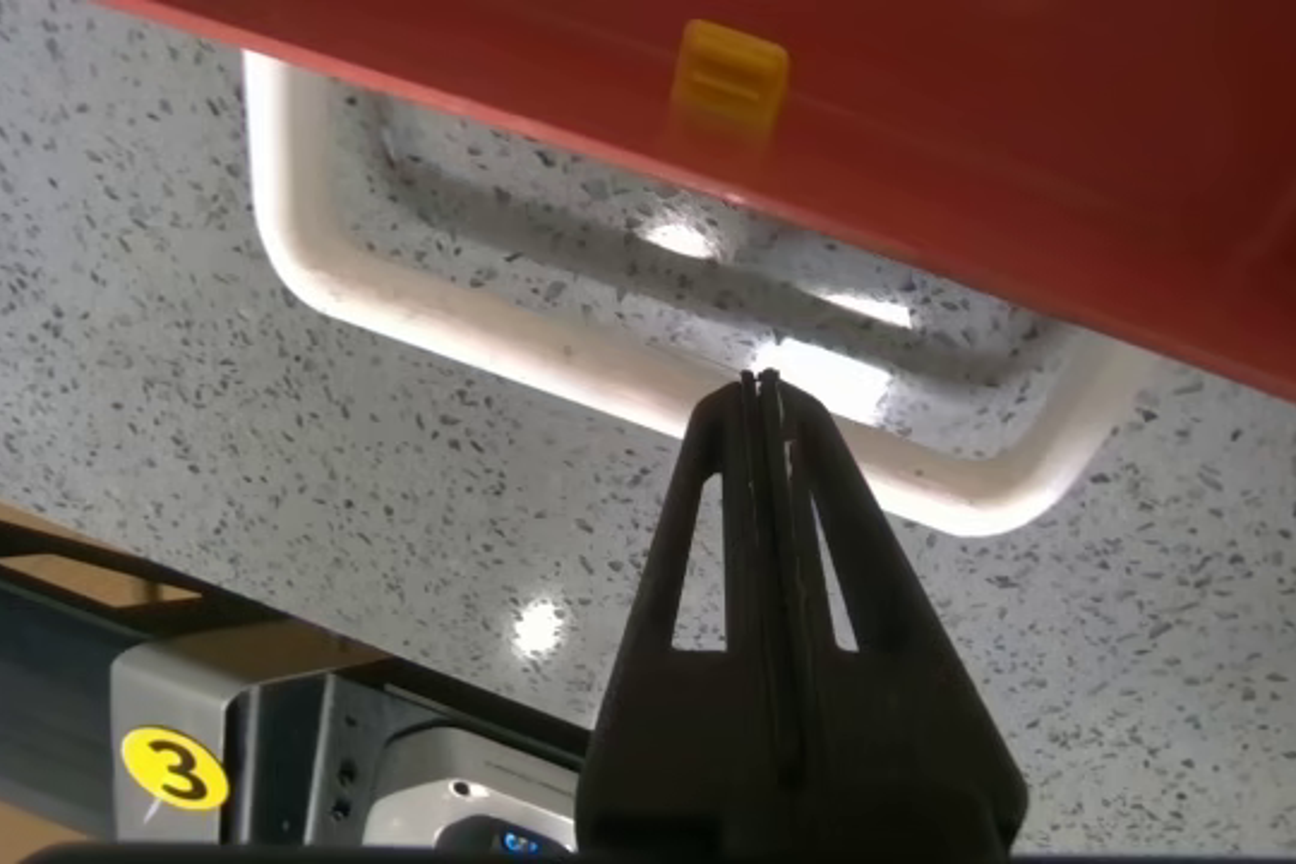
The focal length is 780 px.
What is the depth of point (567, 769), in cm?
33.3
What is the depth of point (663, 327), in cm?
17.1
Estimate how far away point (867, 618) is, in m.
0.084
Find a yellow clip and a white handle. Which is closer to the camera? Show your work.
Yellow clip: at (730, 73), depth ≈ 10.7 cm
White handle: at (975, 495), depth ≈ 14.1 cm
Comparison: 10.7 < 14.1
Answer: yellow clip
